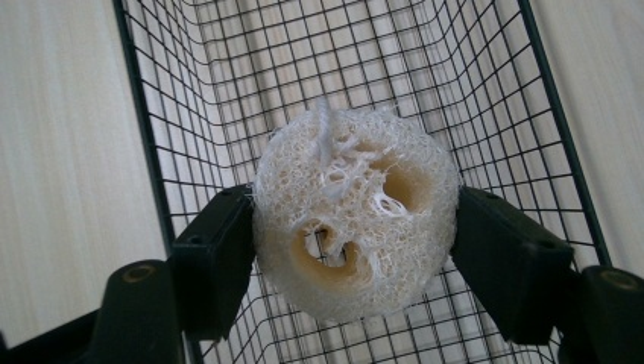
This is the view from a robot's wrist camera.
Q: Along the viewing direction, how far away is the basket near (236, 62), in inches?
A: 8.0 inches
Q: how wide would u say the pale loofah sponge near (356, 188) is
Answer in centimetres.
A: 5.6 centimetres
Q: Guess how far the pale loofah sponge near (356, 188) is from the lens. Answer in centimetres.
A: 8.6 centimetres
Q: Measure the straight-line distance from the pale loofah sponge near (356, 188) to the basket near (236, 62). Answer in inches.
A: 6.0 inches
